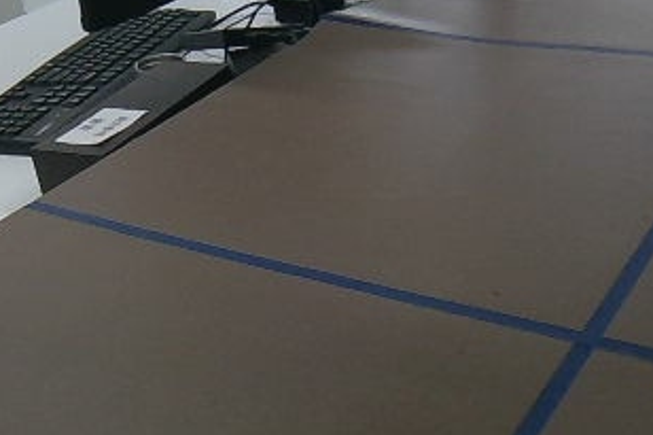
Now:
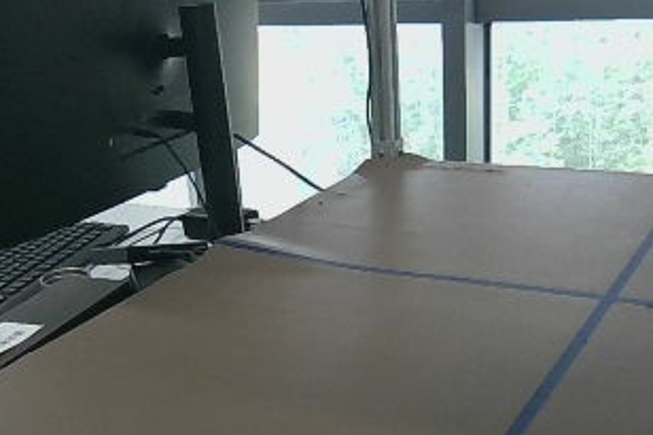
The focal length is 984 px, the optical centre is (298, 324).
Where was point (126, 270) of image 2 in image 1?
[222, 55]
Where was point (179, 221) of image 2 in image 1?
[268, 6]
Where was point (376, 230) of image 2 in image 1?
[494, 1]
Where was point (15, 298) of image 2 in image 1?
[111, 86]
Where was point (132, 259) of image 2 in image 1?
[229, 43]
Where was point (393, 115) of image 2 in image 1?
out of view
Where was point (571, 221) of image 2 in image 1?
out of view
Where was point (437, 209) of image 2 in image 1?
out of view
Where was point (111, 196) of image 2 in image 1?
out of view
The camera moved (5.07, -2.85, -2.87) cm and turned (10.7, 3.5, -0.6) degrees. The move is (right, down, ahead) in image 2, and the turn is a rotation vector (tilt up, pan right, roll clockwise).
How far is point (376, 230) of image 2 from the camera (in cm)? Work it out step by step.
Same point in image 1: (494, 1)
Lens distortion: small
Without the rotation = (494, 1) rotated by (-10.7, -3.5, 0.6) degrees = (428, 199)
Shift in x = 428 - 376 = 52 px
Pixels from centre = 428 - 298 = 130 px
Depth = (focal length * move right - pixels from centre * move ahead) / shift = (984 * 5.07 - 130 * (-2.87)) / 52 = (4988.88 - (-373.1)) / 52 = 5361.98 / 52 = 103.1 cm
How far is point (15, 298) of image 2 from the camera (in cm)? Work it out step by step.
Same point in image 1: (111, 86)
Lens distortion: small
Without the rotation = (111, 86) rotated by (-10.7, -3.5, 0.6) degrees = (55, 270)
Shift in x = 55 - 15 = 40 px
Pixels from centre = 55 - 298 = -243 px
Depth = (focal length * move right - pixels from centre * move ahead) / shift = (984 * 5.07 - (-243) * (-2.87)) / 40 = (4988.88 - 697.41) / 40 = 4291.47 / 40 = 107.3 cm
